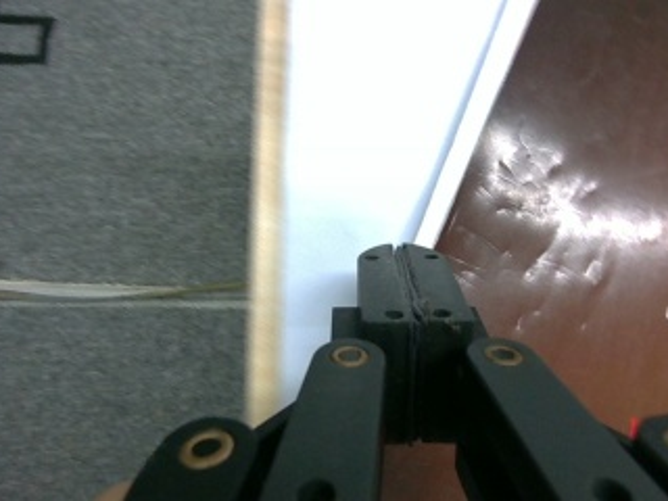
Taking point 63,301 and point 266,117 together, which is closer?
point 266,117

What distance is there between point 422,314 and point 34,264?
0.81 metres

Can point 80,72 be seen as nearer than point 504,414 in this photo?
No

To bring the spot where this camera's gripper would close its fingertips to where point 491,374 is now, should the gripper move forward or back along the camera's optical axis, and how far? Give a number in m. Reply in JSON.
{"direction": "back", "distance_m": 0.047}

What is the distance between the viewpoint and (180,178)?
78.2 cm

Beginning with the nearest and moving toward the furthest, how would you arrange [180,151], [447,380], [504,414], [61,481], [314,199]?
[504,414] → [447,380] → [314,199] → [61,481] → [180,151]

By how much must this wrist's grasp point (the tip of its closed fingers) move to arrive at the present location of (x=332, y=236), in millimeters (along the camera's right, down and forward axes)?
(-16, -12, 21)

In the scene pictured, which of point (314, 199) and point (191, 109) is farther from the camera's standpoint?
point (191, 109)

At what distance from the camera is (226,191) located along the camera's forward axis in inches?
30.74

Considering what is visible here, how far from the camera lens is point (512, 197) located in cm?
14.3

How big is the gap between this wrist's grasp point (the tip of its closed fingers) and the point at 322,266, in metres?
0.03

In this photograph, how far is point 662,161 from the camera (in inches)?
5.91

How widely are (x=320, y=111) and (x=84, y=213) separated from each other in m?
0.74

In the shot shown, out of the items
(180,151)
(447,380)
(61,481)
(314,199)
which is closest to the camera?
(447,380)

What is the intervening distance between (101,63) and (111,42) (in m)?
0.04

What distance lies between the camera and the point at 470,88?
14.6 centimetres

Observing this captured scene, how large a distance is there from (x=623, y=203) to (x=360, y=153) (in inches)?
3.54

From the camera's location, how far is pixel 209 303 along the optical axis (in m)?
0.73

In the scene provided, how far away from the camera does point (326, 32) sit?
0.459 feet

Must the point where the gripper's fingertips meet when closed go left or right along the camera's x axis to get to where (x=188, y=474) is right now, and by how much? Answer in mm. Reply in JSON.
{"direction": "left", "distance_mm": 33}

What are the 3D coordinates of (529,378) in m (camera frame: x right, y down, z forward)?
(0.029, 0.019, 0.064)

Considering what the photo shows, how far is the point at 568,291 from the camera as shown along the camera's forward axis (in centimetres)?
12.9

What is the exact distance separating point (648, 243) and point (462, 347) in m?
0.11

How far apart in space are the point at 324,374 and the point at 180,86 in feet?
2.82

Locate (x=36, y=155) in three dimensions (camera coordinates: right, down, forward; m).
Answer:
(-0.494, -0.158, 0.778)

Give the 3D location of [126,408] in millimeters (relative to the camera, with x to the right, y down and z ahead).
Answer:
(-307, 234, 687)

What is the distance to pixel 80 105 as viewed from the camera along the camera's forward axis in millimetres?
803
